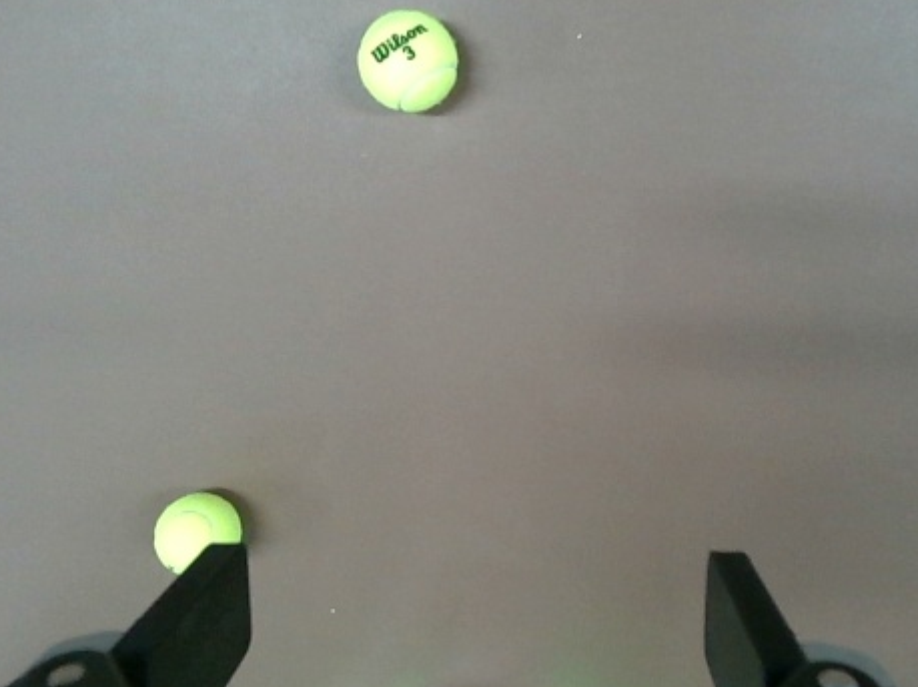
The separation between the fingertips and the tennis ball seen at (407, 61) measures 421 millimeters.
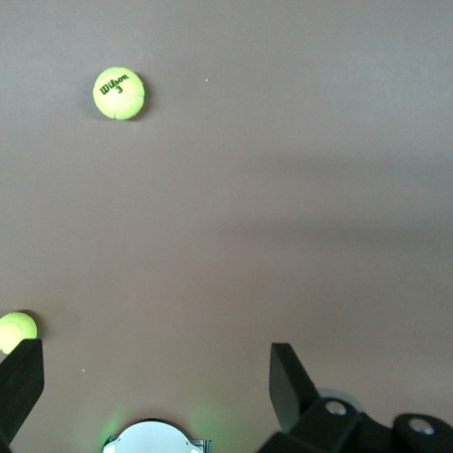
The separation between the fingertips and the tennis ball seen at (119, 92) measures 409 millimeters.
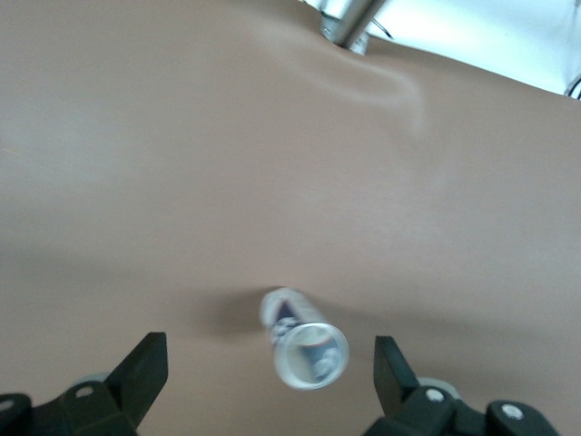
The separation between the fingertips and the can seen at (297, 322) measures 264 millimeters.
